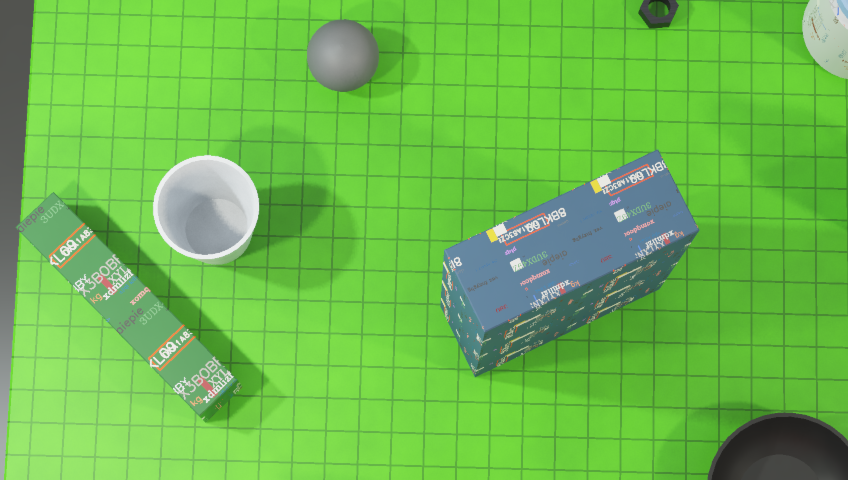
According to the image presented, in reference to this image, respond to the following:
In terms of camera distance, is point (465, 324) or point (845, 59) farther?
point (845, 59)

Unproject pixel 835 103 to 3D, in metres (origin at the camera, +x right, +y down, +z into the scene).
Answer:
(0.310, -0.103, 1.614)

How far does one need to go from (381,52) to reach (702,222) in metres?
0.27

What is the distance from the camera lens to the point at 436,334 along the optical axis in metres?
1.58

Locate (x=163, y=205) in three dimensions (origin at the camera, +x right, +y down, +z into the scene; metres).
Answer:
(-0.185, -0.025, 1.526)

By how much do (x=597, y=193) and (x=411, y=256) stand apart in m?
0.26

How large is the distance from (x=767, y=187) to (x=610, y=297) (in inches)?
7.40

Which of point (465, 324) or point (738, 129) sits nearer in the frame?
point (465, 324)

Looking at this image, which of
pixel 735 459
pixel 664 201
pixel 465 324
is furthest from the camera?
pixel 735 459

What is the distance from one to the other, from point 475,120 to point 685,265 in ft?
0.62

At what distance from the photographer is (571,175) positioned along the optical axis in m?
1.60

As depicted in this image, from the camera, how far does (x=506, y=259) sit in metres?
1.36

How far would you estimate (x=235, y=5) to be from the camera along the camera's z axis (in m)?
1.63

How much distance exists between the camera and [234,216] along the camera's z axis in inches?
62.68

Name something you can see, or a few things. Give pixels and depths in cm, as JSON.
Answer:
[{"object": "box", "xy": [129, 307], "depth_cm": 153.7}]

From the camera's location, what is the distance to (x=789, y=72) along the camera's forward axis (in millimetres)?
1618

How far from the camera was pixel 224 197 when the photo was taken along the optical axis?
62.59 inches

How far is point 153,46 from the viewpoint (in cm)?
162.0
